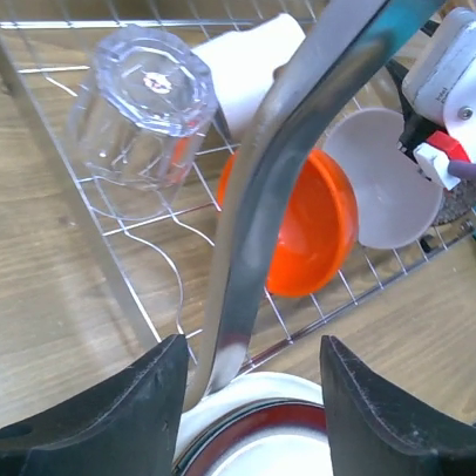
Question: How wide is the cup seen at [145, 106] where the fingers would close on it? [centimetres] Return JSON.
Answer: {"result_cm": 7.1}

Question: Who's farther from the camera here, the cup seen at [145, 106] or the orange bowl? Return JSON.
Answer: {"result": "orange bowl"}

